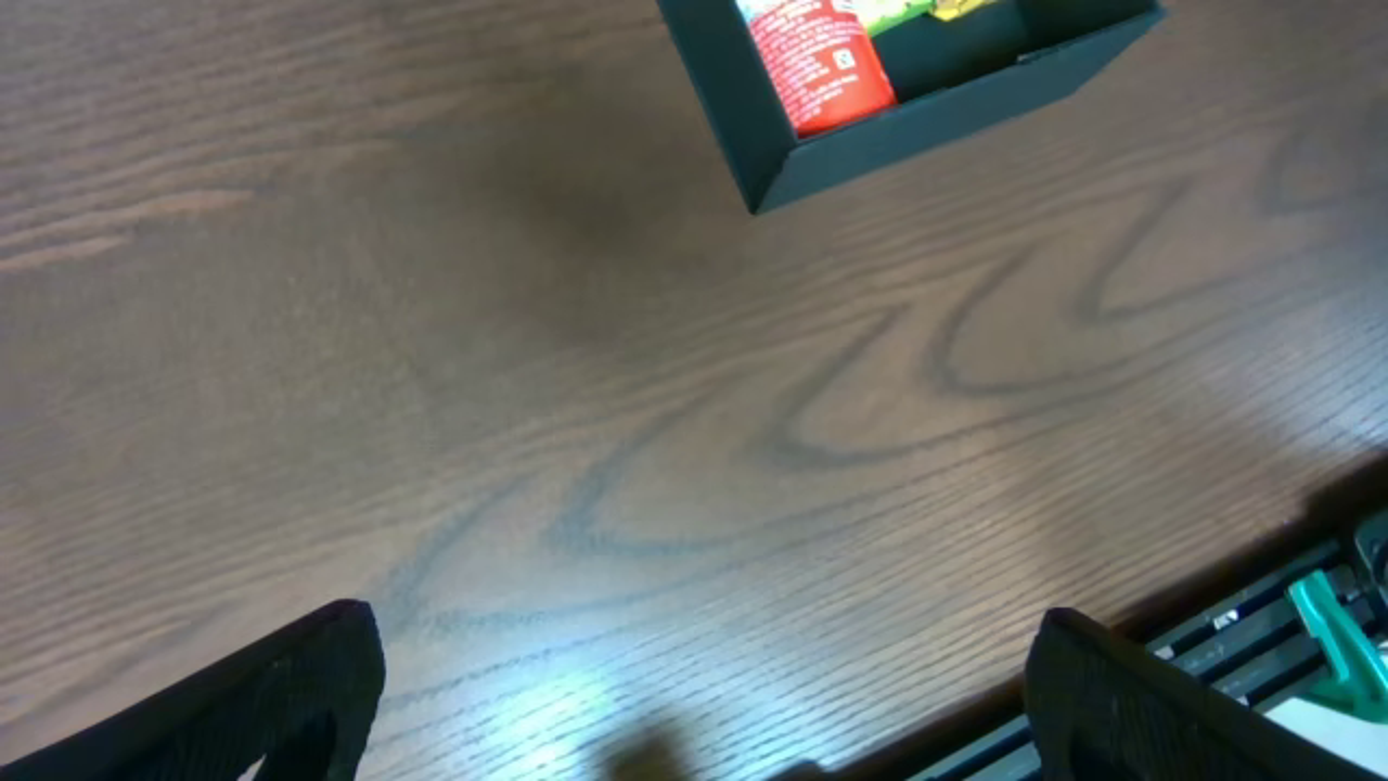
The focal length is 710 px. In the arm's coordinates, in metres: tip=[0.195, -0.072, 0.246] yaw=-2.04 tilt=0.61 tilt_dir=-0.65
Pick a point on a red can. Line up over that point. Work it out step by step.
Red can: at (812, 40)
Spot straight below the gripper: (634, 531)
Offset right in the picture ~ 0.072 m
Offset up in the picture ~ 0.218 m
Picture right, in the arm's axes = (cos(yaw), sin(yaw)) = (cos(-2.04), sin(-2.04)) = (-0.452, -0.892)
Picture up, in the arm's axes = (-sin(yaw), cos(yaw)) = (0.892, -0.452)
Move = offset right * picture right + offset up * picture up = 0.072 * (-0.452, -0.892) + 0.218 * (0.892, -0.452) = (0.162, -0.163) m
Goal = tip + move = (0.195, -0.072) + (0.162, -0.163) = (0.357, -0.235) m
Distance to move = sqrt(0.162**2 + (-0.163)**2) = 0.230 m
Already lined up (within 0.02 m)? 0.230 >= 0.02, so no
